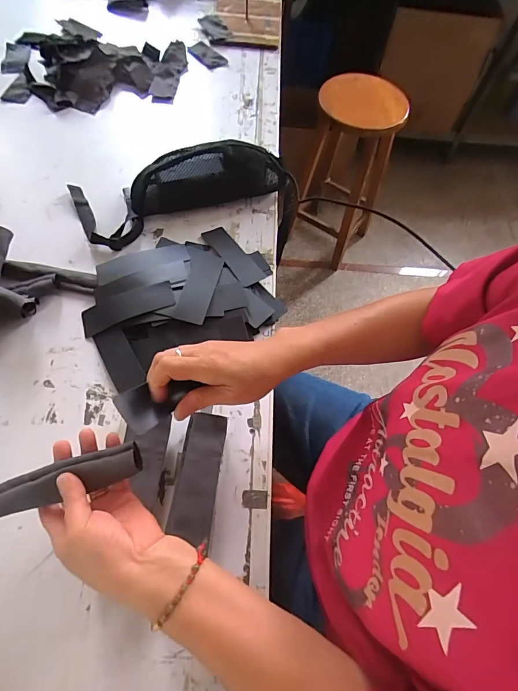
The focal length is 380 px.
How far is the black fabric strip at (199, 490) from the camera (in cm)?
46.6
